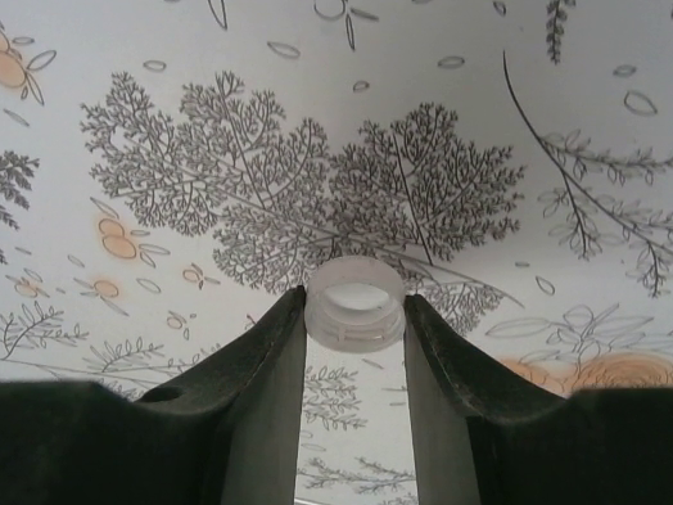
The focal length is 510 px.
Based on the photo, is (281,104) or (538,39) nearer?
(538,39)

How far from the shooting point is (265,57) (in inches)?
4.63

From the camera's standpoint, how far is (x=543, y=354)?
16.9 centimetres

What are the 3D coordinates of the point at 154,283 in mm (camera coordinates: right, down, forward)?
(-63, 11, 178)

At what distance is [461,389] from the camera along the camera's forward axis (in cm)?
7.7

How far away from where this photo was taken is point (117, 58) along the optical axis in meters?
0.12

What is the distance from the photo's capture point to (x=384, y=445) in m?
0.23

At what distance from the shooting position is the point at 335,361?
7.51 inches

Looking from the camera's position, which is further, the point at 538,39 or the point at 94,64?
the point at 94,64

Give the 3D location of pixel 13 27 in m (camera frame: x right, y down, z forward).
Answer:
(-0.078, -0.054, 0.123)

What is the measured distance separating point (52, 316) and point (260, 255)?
9.8 cm

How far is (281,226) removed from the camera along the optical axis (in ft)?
0.50

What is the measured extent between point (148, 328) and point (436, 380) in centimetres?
14.3

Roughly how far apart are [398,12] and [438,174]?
42 millimetres

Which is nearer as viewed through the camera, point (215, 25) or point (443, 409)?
point (443, 409)

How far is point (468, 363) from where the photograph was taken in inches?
3.56

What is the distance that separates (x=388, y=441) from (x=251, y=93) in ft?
0.54

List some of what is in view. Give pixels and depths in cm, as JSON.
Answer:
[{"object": "white cap", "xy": [355, 301], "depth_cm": 15.3}, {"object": "worktop", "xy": [565, 85], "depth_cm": 10.9}]
